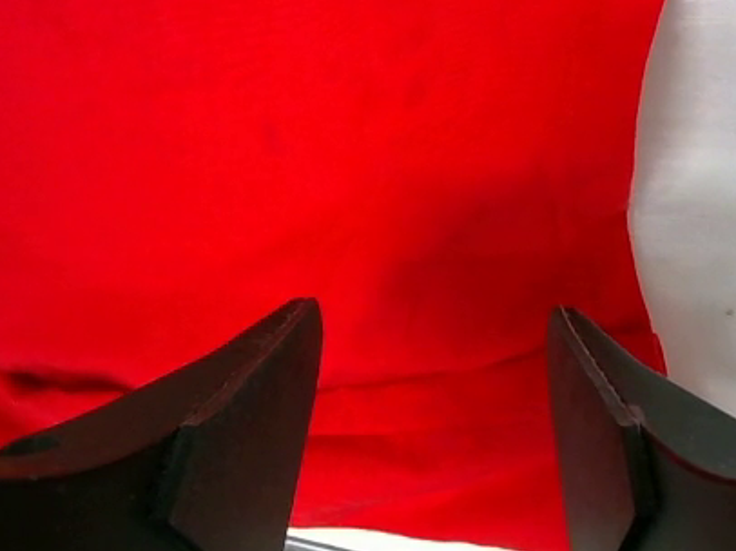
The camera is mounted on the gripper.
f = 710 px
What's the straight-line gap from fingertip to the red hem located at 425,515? 13.2 cm
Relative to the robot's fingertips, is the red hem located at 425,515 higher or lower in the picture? lower
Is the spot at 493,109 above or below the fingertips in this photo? above
